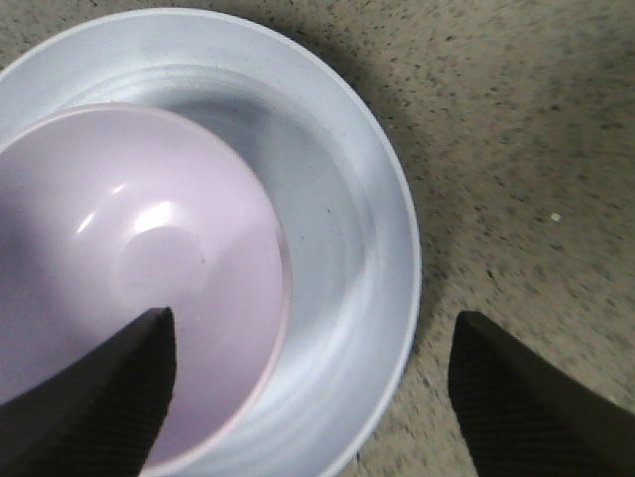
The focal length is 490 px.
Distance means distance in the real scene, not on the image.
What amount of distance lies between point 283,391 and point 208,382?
36 millimetres

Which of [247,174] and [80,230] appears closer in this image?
[247,174]

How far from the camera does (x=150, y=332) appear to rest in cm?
10.1

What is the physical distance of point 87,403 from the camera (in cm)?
7.6

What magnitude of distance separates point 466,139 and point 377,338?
0.099m

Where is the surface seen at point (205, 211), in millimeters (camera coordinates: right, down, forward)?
(-49, -5, 218)

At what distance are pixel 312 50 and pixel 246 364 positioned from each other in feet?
0.488

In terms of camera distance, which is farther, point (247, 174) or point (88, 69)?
point (88, 69)

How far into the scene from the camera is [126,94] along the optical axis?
233 millimetres

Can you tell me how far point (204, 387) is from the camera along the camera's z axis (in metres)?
0.195

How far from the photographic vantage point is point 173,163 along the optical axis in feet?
0.674

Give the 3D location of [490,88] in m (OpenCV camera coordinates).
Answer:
(0.079, -0.061, 0.228)

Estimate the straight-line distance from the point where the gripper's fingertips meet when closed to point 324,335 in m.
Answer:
0.098

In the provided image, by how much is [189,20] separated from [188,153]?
0.213ft

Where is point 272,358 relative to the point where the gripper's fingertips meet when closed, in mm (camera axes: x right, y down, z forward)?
(-15, 16, 45)

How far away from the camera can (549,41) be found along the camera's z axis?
0.227 meters

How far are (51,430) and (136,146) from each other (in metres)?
0.148

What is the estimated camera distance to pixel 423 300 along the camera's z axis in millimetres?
220

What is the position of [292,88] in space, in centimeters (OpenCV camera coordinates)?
(-1.1, -5.8, 21.7)

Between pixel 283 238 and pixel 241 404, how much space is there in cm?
5.7

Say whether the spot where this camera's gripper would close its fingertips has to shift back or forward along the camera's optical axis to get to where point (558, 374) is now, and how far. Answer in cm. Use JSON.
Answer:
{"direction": "back", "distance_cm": 3.1}

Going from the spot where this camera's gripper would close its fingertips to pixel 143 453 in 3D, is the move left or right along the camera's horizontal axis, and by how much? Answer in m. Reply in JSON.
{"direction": "left", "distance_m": 0.035}

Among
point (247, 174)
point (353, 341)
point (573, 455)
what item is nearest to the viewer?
point (573, 455)

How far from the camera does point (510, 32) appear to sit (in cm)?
23.0

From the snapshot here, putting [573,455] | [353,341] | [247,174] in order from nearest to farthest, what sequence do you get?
1. [573,455]
2. [247,174]
3. [353,341]

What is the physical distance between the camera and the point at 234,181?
0.627ft
